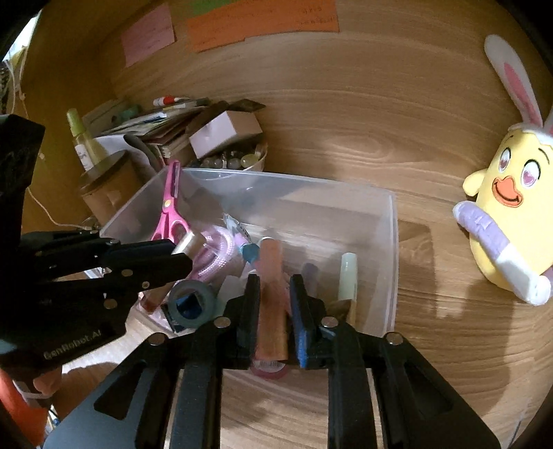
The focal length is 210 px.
**Question:** How far apart are the spot at (x=366, y=296) and the spot at (x=320, y=276) in real space, point to point, in inches?
**Answer:** 1.9 inches

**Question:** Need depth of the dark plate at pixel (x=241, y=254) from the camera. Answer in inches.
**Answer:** Not in the image

**Question:** distance camera the spot at (x=416, y=343)
Answer in inches.
**Answer:** 5.2 inches

